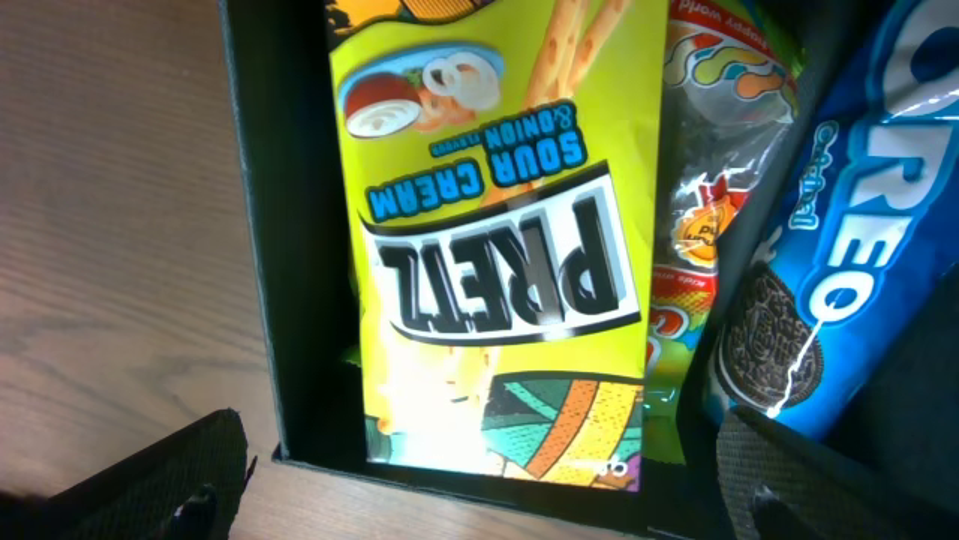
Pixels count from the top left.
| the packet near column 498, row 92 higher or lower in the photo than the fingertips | higher |
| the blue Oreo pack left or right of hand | right |
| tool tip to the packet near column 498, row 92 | 8 centimetres |
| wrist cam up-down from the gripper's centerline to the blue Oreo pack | up 2 centimetres |
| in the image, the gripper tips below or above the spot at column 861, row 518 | above |
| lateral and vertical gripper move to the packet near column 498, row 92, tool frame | right 1 centimetre and up 6 centimetres |
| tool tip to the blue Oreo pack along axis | 5 centimetres |
